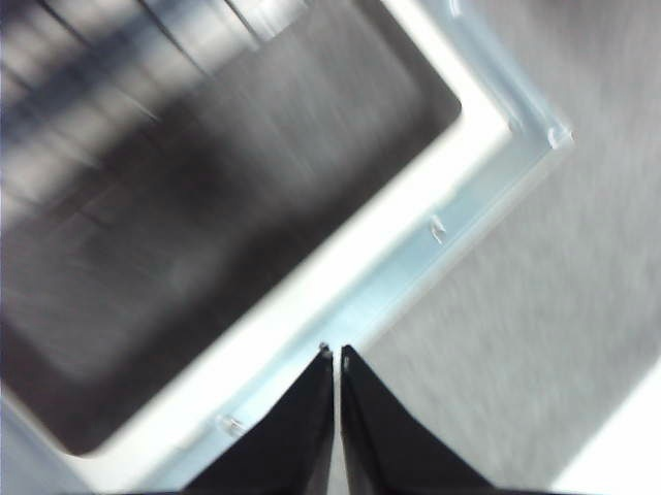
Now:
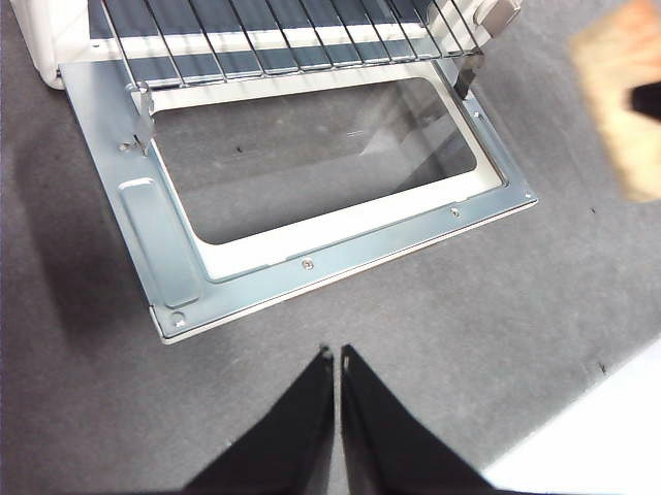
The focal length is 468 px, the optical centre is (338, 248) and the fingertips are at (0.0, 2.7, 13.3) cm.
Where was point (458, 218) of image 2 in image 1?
[443, 237]
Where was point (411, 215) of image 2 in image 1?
[369, 269]
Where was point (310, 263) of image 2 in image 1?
[236, 422]
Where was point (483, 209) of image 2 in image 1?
[481, 197]
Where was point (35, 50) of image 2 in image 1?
out of view
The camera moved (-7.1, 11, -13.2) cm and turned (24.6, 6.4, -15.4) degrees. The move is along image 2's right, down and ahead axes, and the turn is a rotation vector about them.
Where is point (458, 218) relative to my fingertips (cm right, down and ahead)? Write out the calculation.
Same point in image 1: (443, 237)
Lens distortion: small
Corrected for the turn = (443, 237) rotated by (-24.6, -6.4, 15.4) degrees = (367, 470)
Disparity in y = 470 - 218 = 252 px
Pixels from centre = 470 - 248 = 222 px
Depth = (focal length × move down - pixels from centre × move ahead) / disparity = (468 × 11 - 222 × (-13.2)) / 252 = (5148 - (-2930.4)) / 252 = 8078.4 / 252 = 32.1 cm
Right of the camera = (x - centre x) × depth / focal length = (458 - 338) × 32.1 / 468 = 8.2 cm
Down from the camera = (y - centre y) × depth / focal length = (218 - 248) × 32.1 / 468 = -2.1 cm
Offset = (right, down, depth) - fingertips = (8.2, -2.1, 32.1) - (0.0, 2.7, 13.3) = (8.2, -4.8, 18.8) cm
Would closing now pinch that exact spot? no
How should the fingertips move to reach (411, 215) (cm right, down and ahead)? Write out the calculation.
Same point in image 1: (369, 269)
Lens distortion: small
Corrected for the turn = (369, 269) rotated by (-24.6, -6.4, 15.4) degrees = (280, 487)
Disparity in y = 487 - 215 = 272 px
Pixels from centre = 487 - 248 = 239 px
Depth = (focal length × move down - pixels from centre × move ahead) / disparity = (468 × 11 - 239 × (-13.2)) / 272 = (5148 - (-3154.8)) / 272 = 8302.8 / 272 = 30.5 cm
Right of the camera = (x - centre x) × depth / focal length = (411 - 338) × 30.5 / 468 = 4.8 cm
Down from the camera = (y - centre y) × depth / focal length = (215 - 248) × 30.5 / 468 = -2.2 cm
Offset = (right, down, depth) - fingertips = (4.8, -2.2, 30.5) - (0.0, 2.7, 13.3) = (4.8, -4.9, 17.2) cm
Would closing now pinch that exact spot? no
